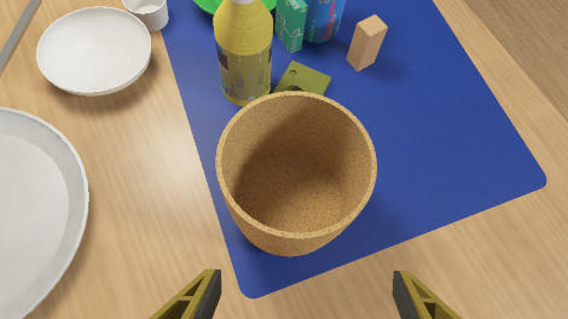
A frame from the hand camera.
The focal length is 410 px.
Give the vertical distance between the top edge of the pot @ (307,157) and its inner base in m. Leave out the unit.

0.110

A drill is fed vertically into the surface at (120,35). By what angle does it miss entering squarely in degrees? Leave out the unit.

29

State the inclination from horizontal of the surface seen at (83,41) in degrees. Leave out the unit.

27

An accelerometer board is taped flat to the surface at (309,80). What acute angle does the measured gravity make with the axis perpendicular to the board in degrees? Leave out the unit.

0

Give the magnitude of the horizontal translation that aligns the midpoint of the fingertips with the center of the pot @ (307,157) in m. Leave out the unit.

0.129

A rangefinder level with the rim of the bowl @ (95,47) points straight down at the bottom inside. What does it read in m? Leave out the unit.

0.031

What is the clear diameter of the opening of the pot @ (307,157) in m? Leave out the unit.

0.133

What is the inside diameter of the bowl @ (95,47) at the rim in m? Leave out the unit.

0.124

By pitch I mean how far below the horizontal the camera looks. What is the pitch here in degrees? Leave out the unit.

65

